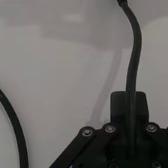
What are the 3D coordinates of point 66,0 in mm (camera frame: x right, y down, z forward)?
(-16, -79, 280)

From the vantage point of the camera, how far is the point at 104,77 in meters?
0.23

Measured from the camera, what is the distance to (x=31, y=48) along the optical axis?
0.830 feet

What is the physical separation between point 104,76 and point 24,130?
0.07m

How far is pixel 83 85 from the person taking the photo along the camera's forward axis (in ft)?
0.74

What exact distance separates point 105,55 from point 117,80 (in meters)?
0.03

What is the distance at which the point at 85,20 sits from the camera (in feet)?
0.87

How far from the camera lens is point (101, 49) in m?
0.24

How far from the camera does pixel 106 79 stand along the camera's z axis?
22.7cm

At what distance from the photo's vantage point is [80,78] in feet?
0.76

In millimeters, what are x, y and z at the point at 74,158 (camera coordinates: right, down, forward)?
(-4, 34, 137)

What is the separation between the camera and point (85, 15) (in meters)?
0.27

